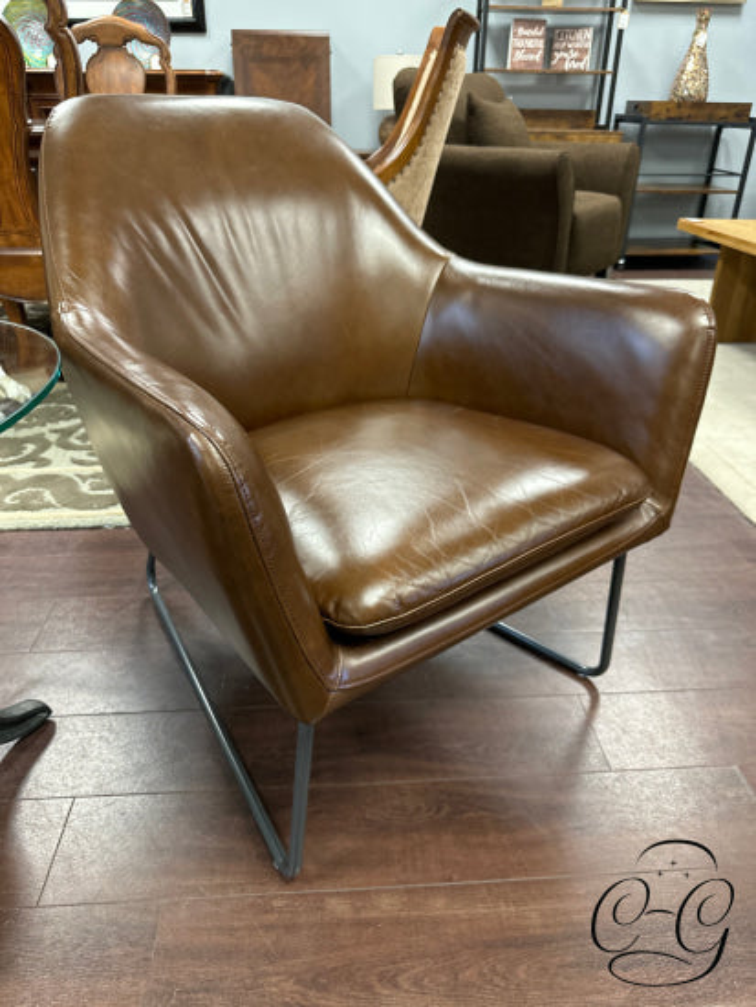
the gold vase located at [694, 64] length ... 0.40 m
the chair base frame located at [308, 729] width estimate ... 0.53 m
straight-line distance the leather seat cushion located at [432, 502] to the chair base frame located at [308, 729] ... 0.32 m
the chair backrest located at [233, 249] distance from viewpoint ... 1.62 m
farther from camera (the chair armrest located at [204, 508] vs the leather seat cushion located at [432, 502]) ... the leather seat cushion
